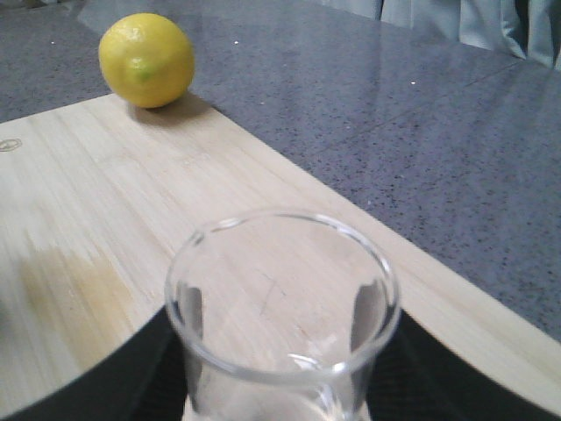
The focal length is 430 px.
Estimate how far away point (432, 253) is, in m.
0.226
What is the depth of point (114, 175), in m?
0.260
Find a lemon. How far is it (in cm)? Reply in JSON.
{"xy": [146, 57], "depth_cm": 28.1}
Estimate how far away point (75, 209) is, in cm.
23.6
